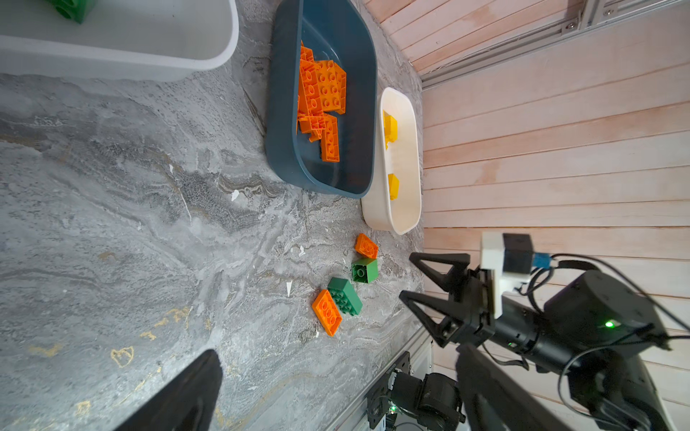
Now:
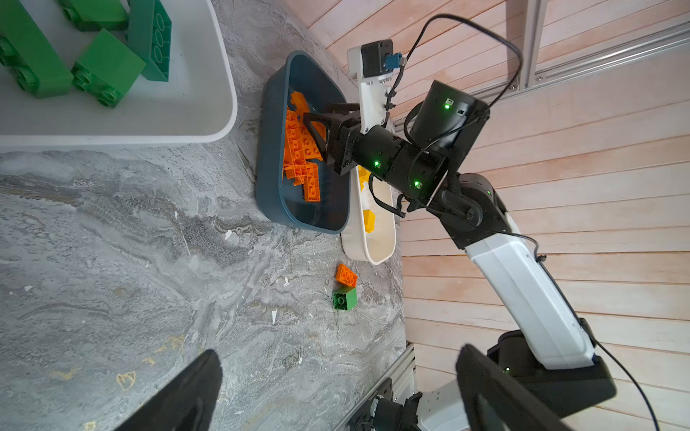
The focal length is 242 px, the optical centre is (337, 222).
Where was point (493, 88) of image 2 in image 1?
[545, 28]
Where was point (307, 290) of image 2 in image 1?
[325, 260]
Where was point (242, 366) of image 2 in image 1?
[255, 341]
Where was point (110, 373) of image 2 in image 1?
[102, 349]
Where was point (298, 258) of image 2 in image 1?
[314, 225]
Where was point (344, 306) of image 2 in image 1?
[364, 278]
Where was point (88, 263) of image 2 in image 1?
[64, 222]
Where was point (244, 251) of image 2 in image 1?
[254, 216]
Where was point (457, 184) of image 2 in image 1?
moved
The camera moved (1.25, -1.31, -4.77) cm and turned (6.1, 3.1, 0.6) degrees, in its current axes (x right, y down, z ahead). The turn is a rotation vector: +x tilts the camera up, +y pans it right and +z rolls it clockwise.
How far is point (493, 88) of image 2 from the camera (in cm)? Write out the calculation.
In image 1: (545, 28)
Lens distortion: small, but non-square pixels can throw off triangulation
Depth by eye ≈ 71.0 cm
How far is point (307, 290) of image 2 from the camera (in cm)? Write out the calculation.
In image 1: (325, 260)
Lens distortion: small
Without the rotation = (325, 260) rotated by (-6.1, -3.1, -0.6) degrees = (312, 287)
Shift in x = 312 − 307 = 5 px, too small to triangulate
Depth by eye ≈ 41.7 cm
